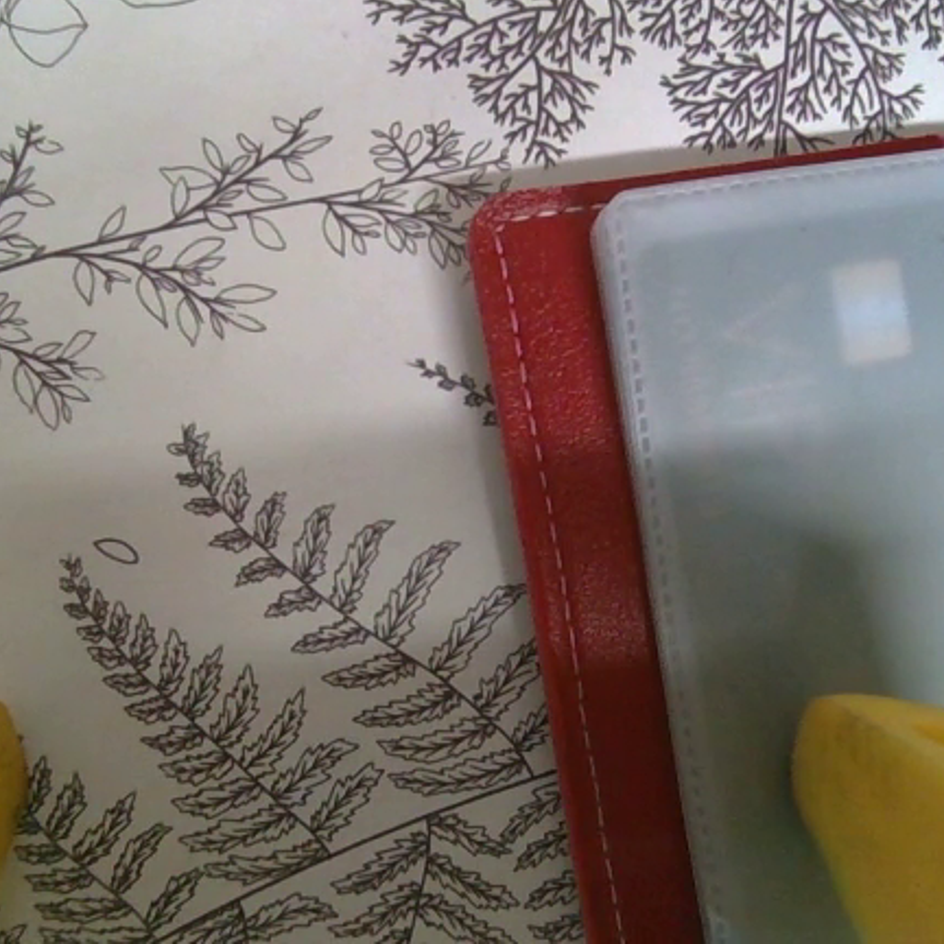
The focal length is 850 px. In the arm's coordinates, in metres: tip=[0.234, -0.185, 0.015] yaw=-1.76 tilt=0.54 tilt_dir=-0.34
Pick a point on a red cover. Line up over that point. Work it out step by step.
Red cover: pixel (532, 250)
Where the gripper would land: (433, 721)
Offset right in the picture ≈ 0.011 m
Offset up in the picture ≈ 0.053 m
Picture right, in the arm's axes = (cos(yaw), sin(yaw)) = (cos(-1.76), sin(-1.76)) = (-0.188, -0.982)
Picture up, in the arm's axes = (-sin(yaw), cos(yaw)) = (0.982, -0.188)
Move = offset right × picture right + offset up × picture up = 0.011 × (-0.188, -0.982) + 0.053 × (0.982, -0.188) = (0.050, -0.021) m
Target = tip + move = (0.234, -0.185) + (0.050, -0.021) = (0.284, -0.206) m
Distance to move = √(0.050² + (-0.021)²) = 0.054 m
Lined up to begin with (within 0.02 m)? 0.054 ≥ 0.02, so no
